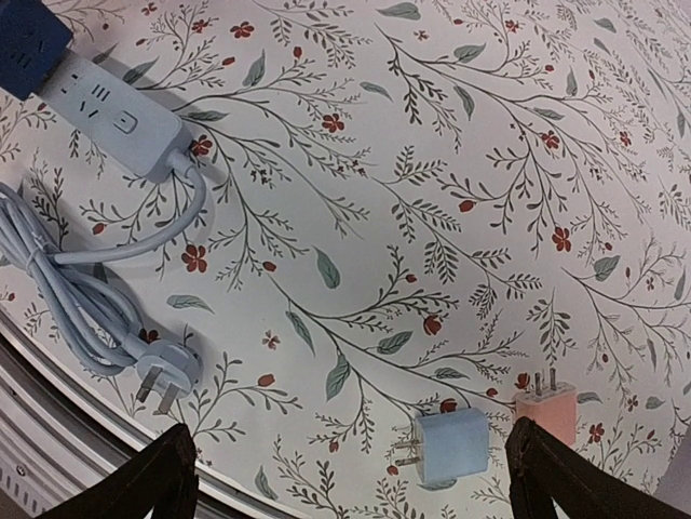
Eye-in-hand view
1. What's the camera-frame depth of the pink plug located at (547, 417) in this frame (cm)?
19.9 cm
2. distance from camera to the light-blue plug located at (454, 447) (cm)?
19.5 cm
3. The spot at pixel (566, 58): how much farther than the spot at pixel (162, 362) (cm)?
5.7 cm
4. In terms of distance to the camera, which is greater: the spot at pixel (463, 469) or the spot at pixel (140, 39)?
the spot at pixel (140, 39)
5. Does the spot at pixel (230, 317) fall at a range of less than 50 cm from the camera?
yes
